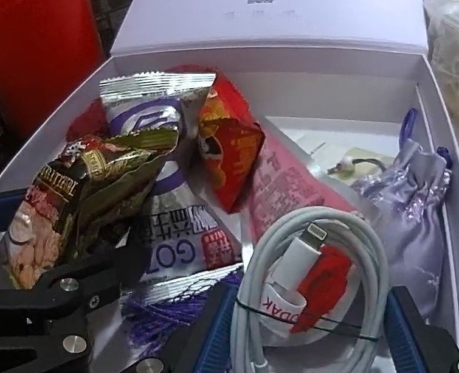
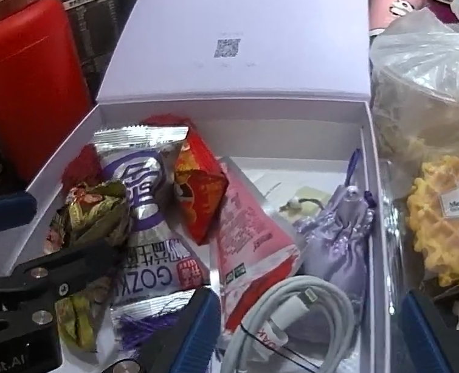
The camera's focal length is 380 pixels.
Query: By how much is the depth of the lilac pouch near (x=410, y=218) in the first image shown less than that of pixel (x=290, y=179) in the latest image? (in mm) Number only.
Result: 153
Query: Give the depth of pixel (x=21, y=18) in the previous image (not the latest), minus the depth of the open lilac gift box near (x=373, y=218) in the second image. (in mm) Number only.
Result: 43
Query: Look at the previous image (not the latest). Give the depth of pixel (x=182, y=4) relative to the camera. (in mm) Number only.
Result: 256
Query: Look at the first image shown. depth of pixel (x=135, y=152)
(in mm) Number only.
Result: 147
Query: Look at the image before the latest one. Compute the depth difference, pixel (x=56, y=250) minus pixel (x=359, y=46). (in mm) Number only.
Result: -68
